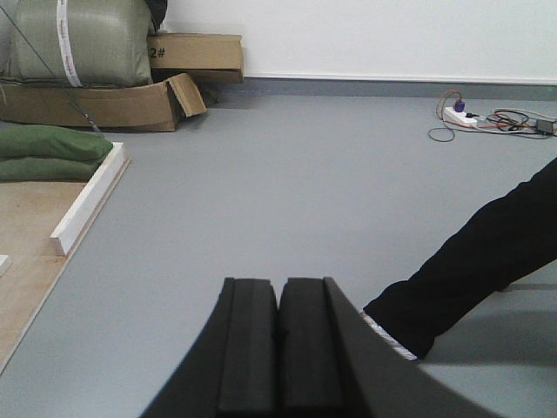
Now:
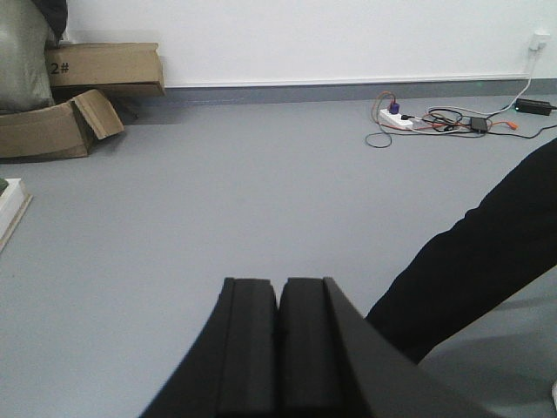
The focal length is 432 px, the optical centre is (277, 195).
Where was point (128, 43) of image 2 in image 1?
[216, 34]
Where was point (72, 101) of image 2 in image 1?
[167, 81]
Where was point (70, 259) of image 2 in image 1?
[161, 211]
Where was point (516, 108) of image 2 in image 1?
out of view
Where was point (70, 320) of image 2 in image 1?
[163, 256]
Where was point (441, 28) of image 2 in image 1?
[513, 31]
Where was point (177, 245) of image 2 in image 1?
[251, 208]
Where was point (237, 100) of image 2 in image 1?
[307, 91]
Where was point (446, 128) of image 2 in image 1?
[510, 128]
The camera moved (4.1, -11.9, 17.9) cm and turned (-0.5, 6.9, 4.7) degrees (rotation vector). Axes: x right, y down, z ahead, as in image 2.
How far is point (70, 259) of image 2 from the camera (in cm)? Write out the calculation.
In image 1: (161, 211)
Lens distortion: small
Corrected for the turn = (161, 211) rotated by (0.5, -6.9, -4.7) degrees = (105, 220)
Disparity in y = 220 − 259 = -39 px
Pixels from centre = 220 − 195 = 25 px
Depth = (focal length × move down − pixels from centre × move ahead) / disparity = (432 × (-11.9) − 25 × 17.9) / (-39) = (-5140.8 − 447.5) / (-39) = -5588.3 / (-39) = 143.3 cm
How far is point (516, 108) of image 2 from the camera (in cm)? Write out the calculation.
In image 1: out of view, so can't triangulate
Estimated depth ≈ 249.4 cm
